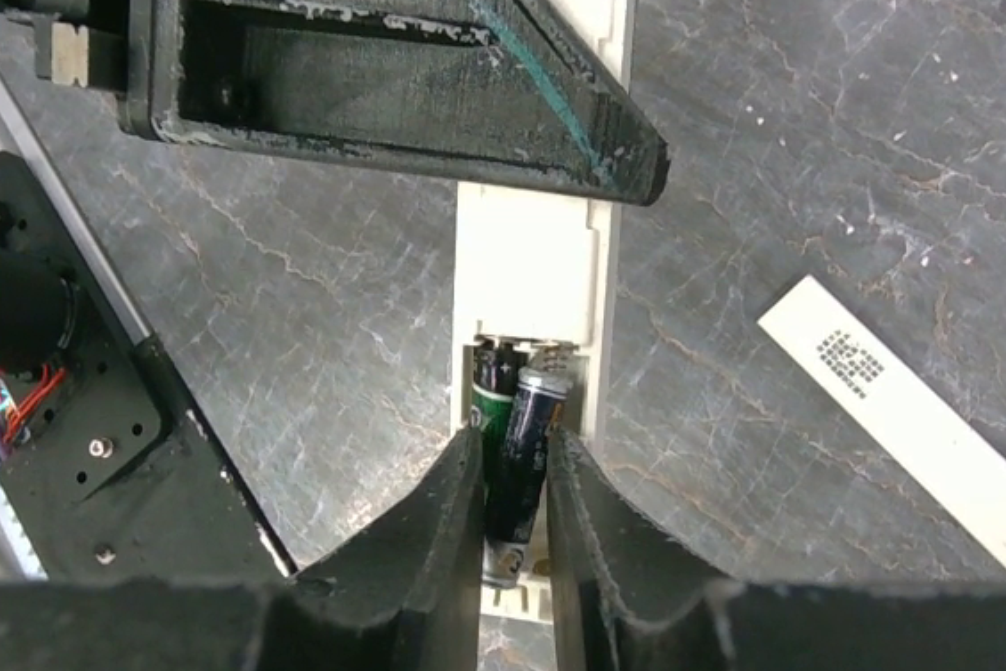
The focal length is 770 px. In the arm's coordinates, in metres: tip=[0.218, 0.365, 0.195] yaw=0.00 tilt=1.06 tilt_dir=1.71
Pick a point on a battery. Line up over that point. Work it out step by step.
Battery: pixel (526, 435)
Going straight down, the gripper lands at: (516, 443)
Offset right in the image ≈ 0.002 m
Offset up in the image ≈ 0.001 m
Image right, in the arm's axes = (cos(yaw), sin(yaw)) = (cos(0.00), sin(0.00)) = (1.000, 0.000)
Image up, in the arm's axes = (-sin(yaw), cos(yaw)) = (0.000, 1.000)
Move = offset right × image right + offset up × image up = 0.002 × (1.000, 0.000) + 0.001 × (0.000, 1.000) = (0.002, 0.001) m
Goal = tip + move = (0.218, 0.365) + (0.002, 0.001) = (0.220, 0.366) m
Distance to move = √(0.002² + 0.001²) = 0.002 m
Already lined up (within 0.02 m)? 0.002 < 0.02, so yes
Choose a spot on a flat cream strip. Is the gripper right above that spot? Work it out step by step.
Flat cream strip: pixel (932, 429)
Going straight down, the gripper lands at: (516, 443)
Offset right in the image ≈ 0.118 m
Offset up in the image ≈ 0.010 m
Image right, in the arm's axes = (cos(yaw), sin(yaw)) = (cos(0.00), sin(0.00)) = (1.000, 0.000)
Image up, in the arm's axes = (-sin(yaw), cos(yaw)) = (0.000, 1.000)
Move = offset right × image right + offset up × image up = 0.118 × (1.000, 0.000) + 0.010 × (0.000, 1.000) = (0.118, 0.010) m
Goal = tip + move = (0.218, 0.365) + (0.118, 0.010) = (0.336, 0.375) m
Distance to move = √(0.118² + 0.010²) = 0.118 m
Lined up (within 0.02 m)? 0.118 ≥ 0.02, so no
